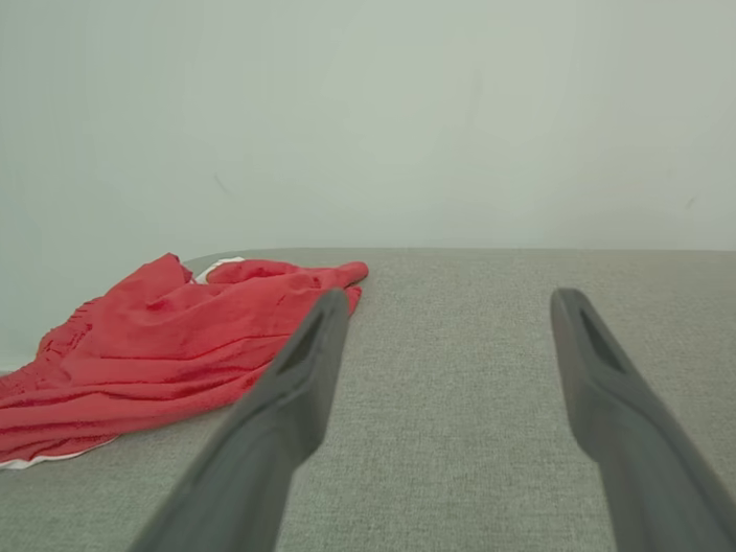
Which would the camera see as farther away: the surface at (x=257, y=349) or the surface at (x=345, y=481)?
A: the surface at (x=257, y=349) B: the surface at (x=345, y=481)

A

Where along the depth axis is the surface at (x=619, y=468), counting from the camera?
A: 16 centimetres B: 7 centimetres

B

Estimate how far from the lens the surface at (x=141, y=164) is.
A: 204 centimetres B: 68 centimetres C: 39 centimetres D: 118 centimetres

B

